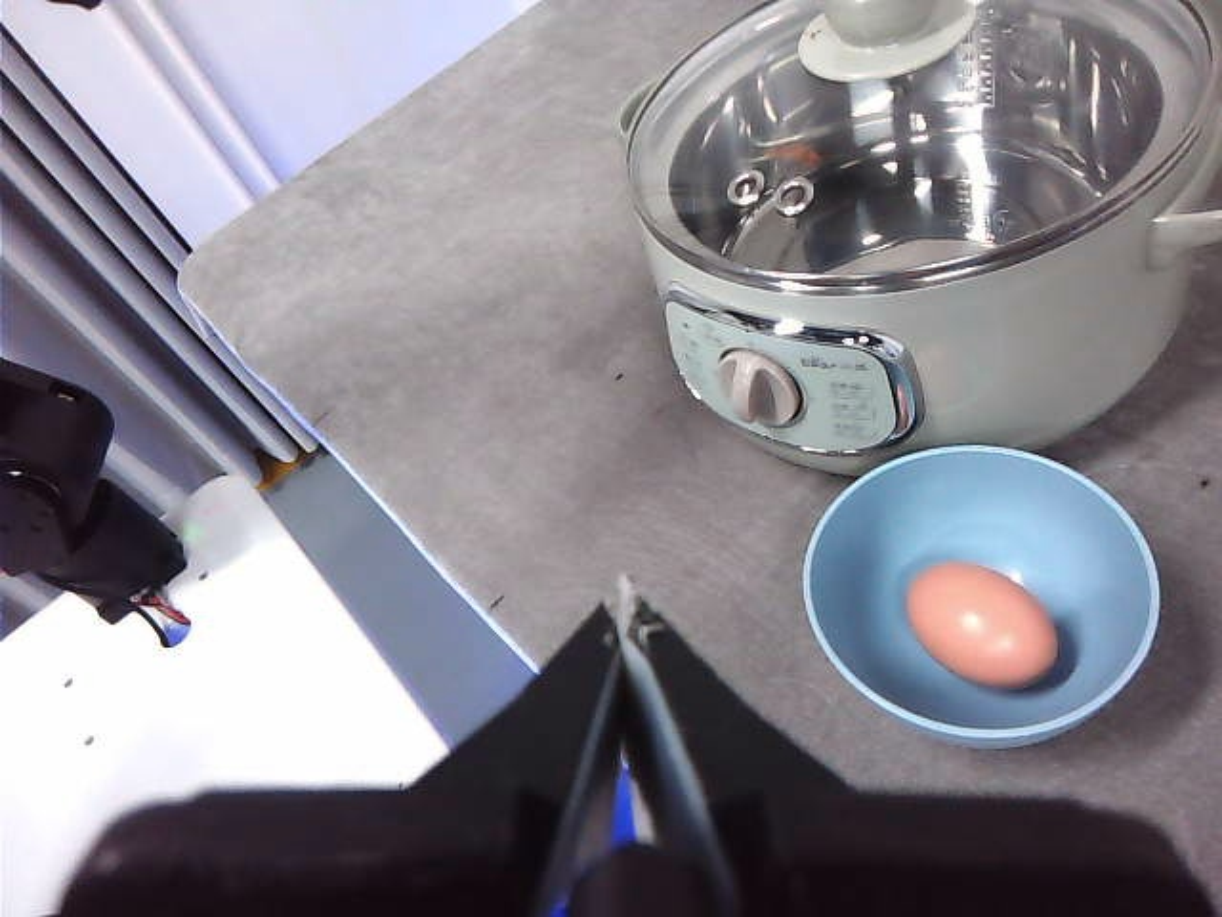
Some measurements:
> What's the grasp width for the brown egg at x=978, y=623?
0.042 m
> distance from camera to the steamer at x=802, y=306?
0.327 m
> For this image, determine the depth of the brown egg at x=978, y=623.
0.329 m
